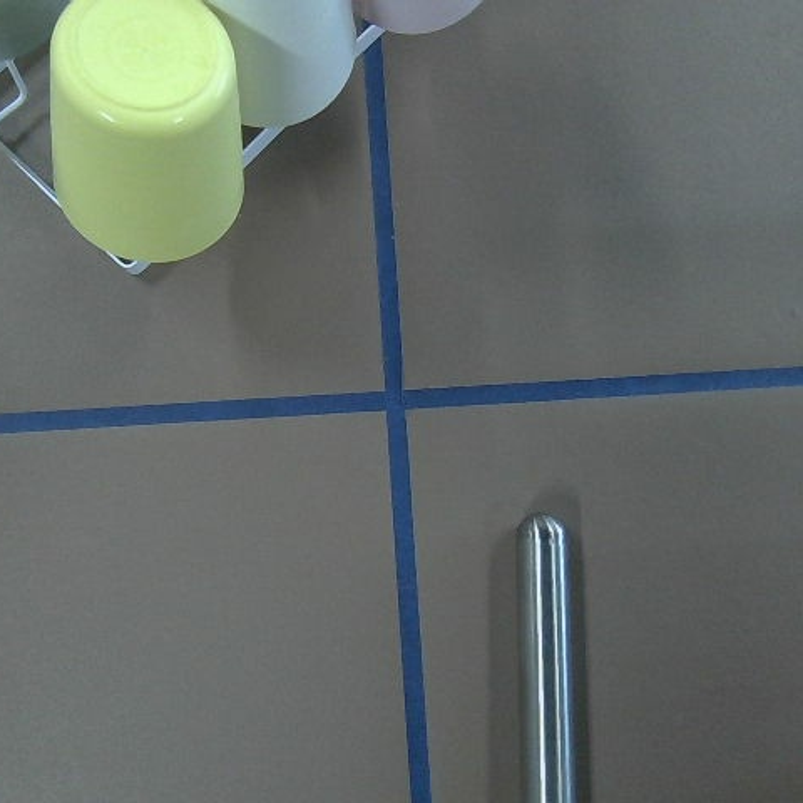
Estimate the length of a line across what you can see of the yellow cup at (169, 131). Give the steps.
Real size: about 6.3 cm
Edge pixels: (52, 131), (240, 131)
Size in pixels = 240 - 52 = 188 px
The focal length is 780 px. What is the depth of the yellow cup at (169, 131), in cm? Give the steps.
Distance = focal length * real size / size in pixels = 780 * 6.3 / 188 = 26.1 cm
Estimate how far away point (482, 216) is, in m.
0.399
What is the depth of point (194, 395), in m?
0.392
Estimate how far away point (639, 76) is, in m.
0.405
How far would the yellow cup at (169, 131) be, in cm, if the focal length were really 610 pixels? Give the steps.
Distance = focal length * real size / size in pixels = 610 * 6.3 / 188 = 20.4 cm
